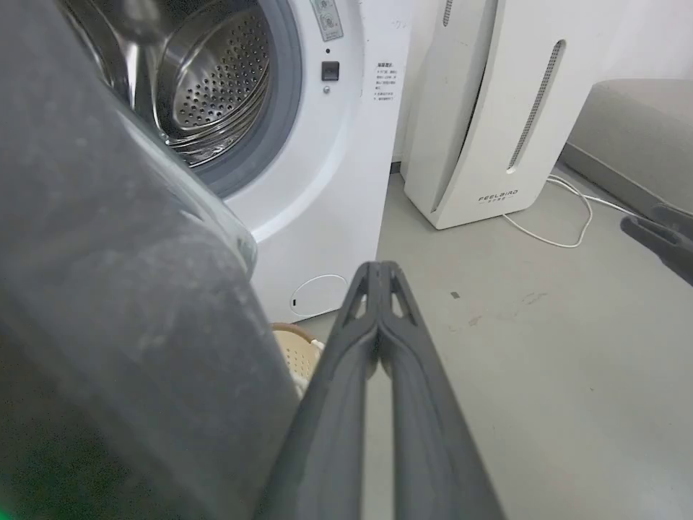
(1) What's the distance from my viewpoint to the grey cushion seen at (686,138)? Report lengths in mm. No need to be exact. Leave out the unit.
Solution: 874
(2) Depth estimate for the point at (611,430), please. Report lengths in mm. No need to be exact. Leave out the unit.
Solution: 588
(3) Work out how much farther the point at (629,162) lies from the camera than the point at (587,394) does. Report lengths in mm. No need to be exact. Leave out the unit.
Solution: 395
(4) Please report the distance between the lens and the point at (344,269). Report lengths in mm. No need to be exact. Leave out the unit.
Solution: 649
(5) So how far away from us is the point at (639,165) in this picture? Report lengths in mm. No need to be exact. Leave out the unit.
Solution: 1008
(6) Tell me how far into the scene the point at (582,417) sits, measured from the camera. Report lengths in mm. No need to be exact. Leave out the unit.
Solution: 607
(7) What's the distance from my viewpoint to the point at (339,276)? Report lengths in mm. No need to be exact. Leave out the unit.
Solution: 660
